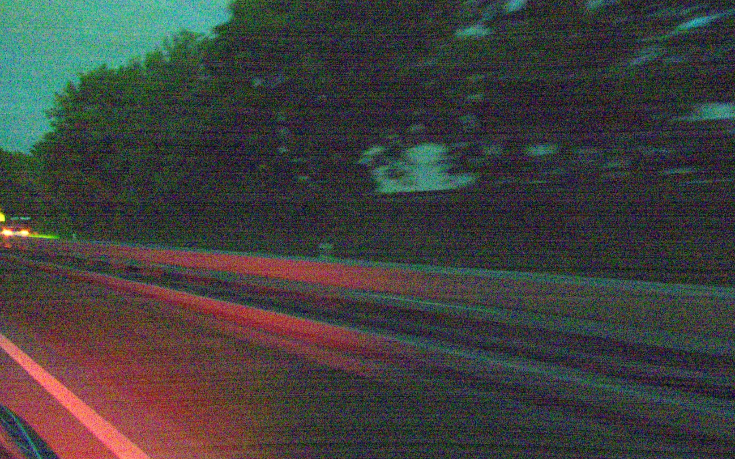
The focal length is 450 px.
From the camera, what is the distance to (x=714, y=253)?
1286 cm

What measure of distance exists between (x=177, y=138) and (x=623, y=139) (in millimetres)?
28845

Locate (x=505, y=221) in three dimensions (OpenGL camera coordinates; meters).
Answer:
(5.58, 0.31, -17.90)

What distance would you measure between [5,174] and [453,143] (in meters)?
81.9

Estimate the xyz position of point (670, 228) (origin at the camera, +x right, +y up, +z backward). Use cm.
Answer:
(972, 3, -1404)

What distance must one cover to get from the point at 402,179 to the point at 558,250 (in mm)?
9146

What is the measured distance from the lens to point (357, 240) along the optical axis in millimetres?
23285

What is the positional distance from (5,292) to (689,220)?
674 inches

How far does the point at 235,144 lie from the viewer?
1207 inches

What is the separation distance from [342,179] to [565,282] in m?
12.5

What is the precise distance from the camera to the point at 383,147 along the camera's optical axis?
26.5 metres

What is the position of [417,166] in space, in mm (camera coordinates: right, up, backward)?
(2513, 3082, -22295)

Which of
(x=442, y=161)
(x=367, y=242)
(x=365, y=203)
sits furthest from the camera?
(x=365, y=203)

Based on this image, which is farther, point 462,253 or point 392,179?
point 392,179

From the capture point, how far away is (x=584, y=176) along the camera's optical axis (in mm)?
15554

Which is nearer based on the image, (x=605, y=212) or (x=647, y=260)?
(x=647, y=260)

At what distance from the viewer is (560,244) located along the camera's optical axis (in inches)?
619

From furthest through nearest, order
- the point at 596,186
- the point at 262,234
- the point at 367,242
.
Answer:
the point at 262,234, the point at 367,242, the point at 596,186

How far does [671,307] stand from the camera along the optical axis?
8987 millimetres

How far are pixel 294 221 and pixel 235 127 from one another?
20.6 ft

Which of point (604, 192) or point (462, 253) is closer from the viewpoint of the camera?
point (604, 192)

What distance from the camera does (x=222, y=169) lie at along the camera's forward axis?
96.3ft

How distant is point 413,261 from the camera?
1927cm
